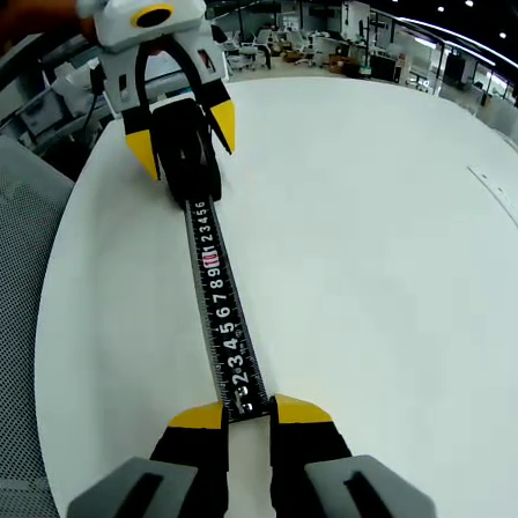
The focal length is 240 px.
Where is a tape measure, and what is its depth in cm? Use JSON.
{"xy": [231, 353], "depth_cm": 13.1}
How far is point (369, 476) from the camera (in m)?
0.045
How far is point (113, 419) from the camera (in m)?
0.123
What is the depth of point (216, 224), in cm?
18.0
